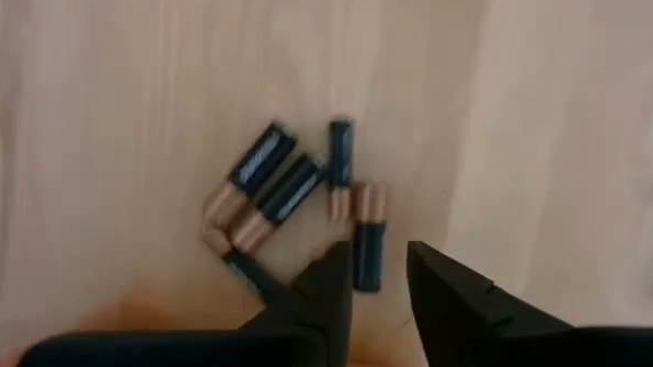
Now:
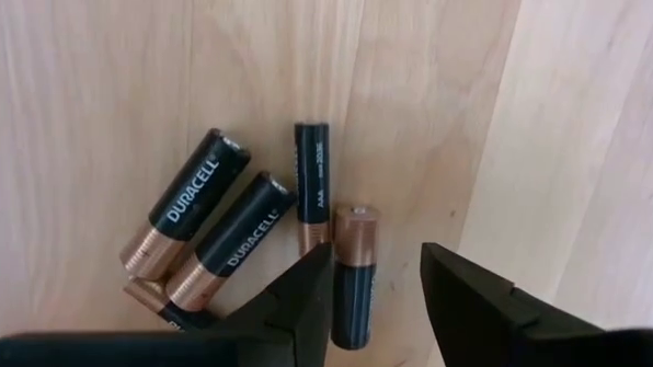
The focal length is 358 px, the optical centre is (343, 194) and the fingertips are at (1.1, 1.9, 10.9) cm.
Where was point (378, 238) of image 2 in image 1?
[389, 203]
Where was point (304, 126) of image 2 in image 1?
[335, 123]
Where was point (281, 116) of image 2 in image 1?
[318, 117]
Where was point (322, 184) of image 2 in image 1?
[347, 163]
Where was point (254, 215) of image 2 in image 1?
[299, 180]
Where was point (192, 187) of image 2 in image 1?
[258, 158]
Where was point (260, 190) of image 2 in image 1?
[304, 163]
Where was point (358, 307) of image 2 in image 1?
[373, 255]
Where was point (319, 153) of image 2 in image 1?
[346, 142]
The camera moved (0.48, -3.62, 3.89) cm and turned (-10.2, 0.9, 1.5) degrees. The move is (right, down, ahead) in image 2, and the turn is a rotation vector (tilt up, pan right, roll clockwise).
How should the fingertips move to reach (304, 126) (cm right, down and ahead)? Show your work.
In image 1: (335, 123)
Lens distortion: small
Corrected for the turn = (335, 123) rotated by (10.2, -0.9, -1.5) degrees = (326, 54)
Parallax in y = 54 - 126 = -72 px
Pixels from centre = 54 - 194 = -140 px
Depth = (focal length * move down - pixels from centre * move ahead) / parallax = (358 * (-3.62) - (-140) * 3.89) / (-72) = (-1295.96 - (-544.6)) / (-72) = -751.36 / (-72) = 10.4 cm
Right of the camera = (x - centre x) * depth / focal length = (304 - 343) * 10.4 / 358 = -1.1 cm
Down from the camera = (y - centre y) * depth / focal length = (126 - 194) * 10.4 / 358 = -2.0 cm
Offset = (right, down, depth) - fingertips = (-1.1, -2.0, 10.4) - (1.1, 1.9, 10.9) = (-2.2, -3.9, -0.5) cm
If I closed now, would that point be between the fingertips? no
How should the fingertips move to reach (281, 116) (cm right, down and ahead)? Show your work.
In image 1: (318, 117)
Lens distortion: small
Corrected for the turn = (318, 117) rotated by (10.2, -0.9, -1.5) degrees = (308, 48)
Parallax in y = 48 - 116 = -68 px
Pixels from centre = 48 - 194 = -146 px
Depth = (focal length * move down - pixels from centre * move ahead) / parallax = (358 * (-3.62) - (-146) * 3.89) / (-68) = (-1295.96 - (-567.94)) / (-68) = -728.02 / (-68) = 10.7 cm
Right of the camera = (x - centre x) * depth / focal length = (281 - 343) * 10.7 / 358 = -1.9 cm
Down from the camera = (y - centre y) * depth / focal length = (116 - 194) * 10.7 / 358 = -2.3 cm
Offset = (right, down, depth) - fingertips = (-1.9, -2.3, 10.7) - (1.1, 1.9, 10.9) = (-3.0, -4.2, -0.2) cm
If I closed now, would that point be between the fingertips? no
